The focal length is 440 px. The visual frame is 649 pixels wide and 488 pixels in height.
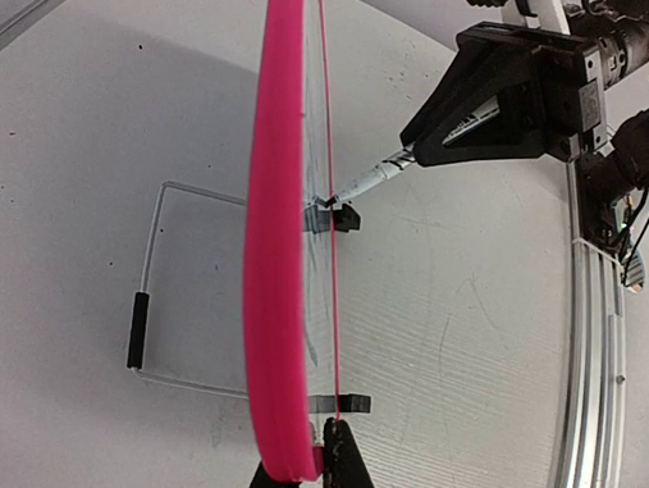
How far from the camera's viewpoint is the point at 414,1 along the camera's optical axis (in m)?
0.586

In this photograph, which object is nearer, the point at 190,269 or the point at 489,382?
the point at 190,269

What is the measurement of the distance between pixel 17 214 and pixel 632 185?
0.698 meters

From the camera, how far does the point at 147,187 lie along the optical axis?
34.2 cm

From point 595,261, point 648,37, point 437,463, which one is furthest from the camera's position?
point 595,261

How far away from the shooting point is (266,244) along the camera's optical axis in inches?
1.80

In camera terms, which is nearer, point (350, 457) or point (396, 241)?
point (350, 457)

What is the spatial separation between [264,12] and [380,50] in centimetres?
16.2

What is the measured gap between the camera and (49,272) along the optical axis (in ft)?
0.927

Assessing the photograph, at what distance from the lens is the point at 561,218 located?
1.701 ft

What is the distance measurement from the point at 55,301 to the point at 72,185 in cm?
10.1

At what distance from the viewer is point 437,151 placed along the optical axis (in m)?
0.221

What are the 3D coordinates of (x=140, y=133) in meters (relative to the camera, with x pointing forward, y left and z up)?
(0.361, 0.167, 0.098)

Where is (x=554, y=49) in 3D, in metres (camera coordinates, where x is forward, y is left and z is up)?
(0.196, -0.125, 0.102)

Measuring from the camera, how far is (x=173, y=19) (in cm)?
44.0

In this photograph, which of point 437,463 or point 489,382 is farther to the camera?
point 489,382

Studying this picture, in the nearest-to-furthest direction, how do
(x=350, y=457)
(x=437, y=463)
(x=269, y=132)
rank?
(x=269, y=132) → (x=350, y=457) → (x=437, y=463)

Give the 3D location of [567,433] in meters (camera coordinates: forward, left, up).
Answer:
(0.373, -0.249, -0.198)

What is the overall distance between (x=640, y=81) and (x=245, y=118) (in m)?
0.651

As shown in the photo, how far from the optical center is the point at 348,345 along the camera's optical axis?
34.4cm

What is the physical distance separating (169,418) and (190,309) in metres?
0.083

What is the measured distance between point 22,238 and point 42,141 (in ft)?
0.316

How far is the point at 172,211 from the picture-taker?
1.118 ft
